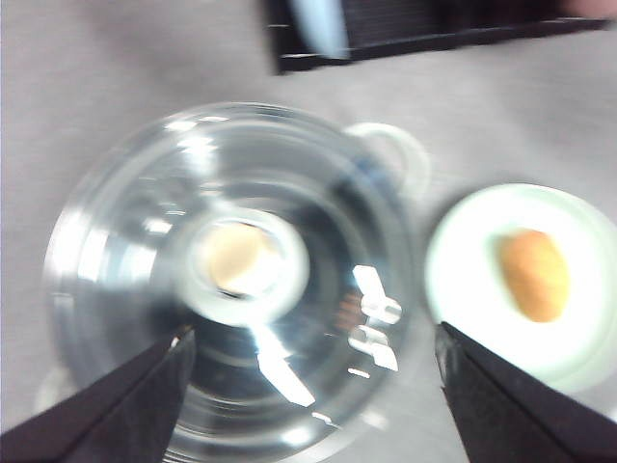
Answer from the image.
**Is the surface at 118,326 nearer to the point the photo was taken from than the surface at 549,251?**
yes

**Is the surface at 295,67 nearer to the point the photo was taken from than the surface at 321,346?**
no

**What's the z-distance of the surface at 416,371 from the camera?**
roughly 16.8 in

**Depth of the surface at 429,421 from the viewer?**
roughly 16.5 in

**What is the direct line distance between the surface at 549,251 and the surface at 321,346?**
roughly 9.0 in

